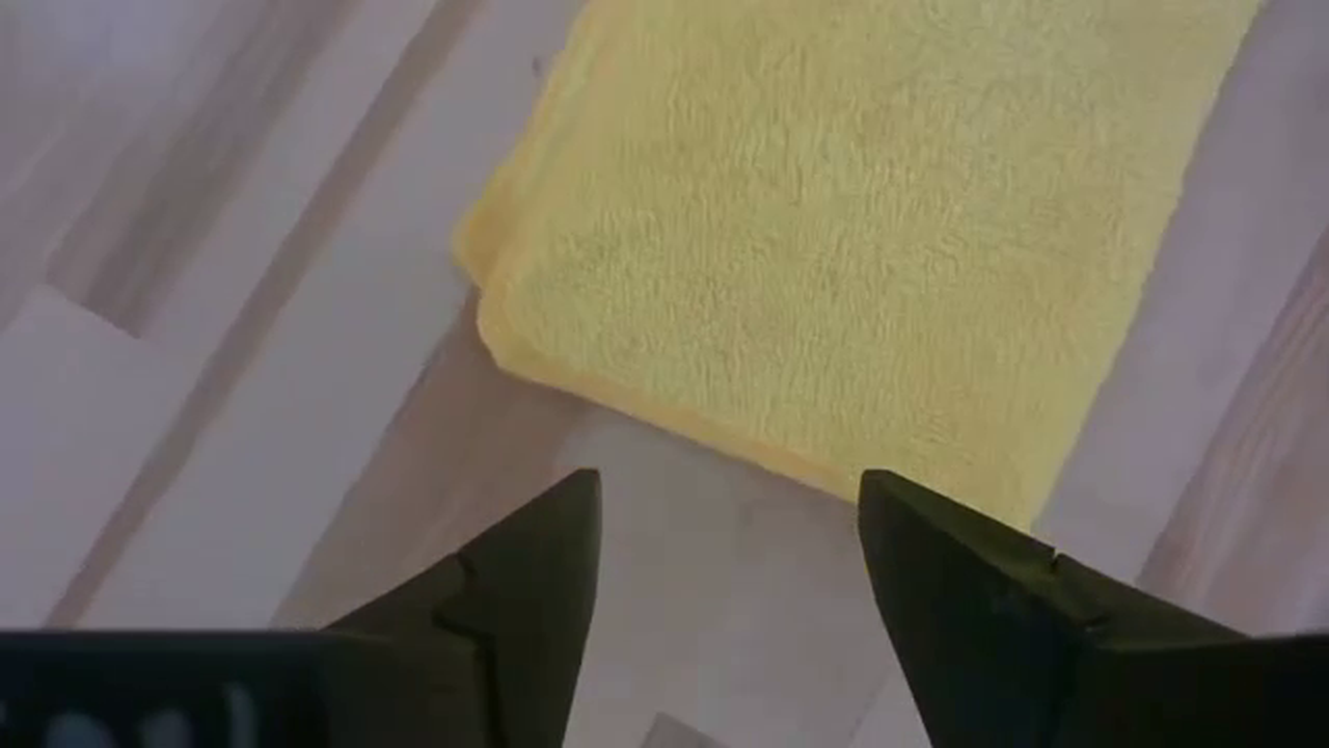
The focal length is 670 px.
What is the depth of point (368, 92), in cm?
15.9
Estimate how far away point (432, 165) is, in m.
0.16
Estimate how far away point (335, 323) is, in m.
0.16
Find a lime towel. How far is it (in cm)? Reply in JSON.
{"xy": [810, 231], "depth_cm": 16.3}
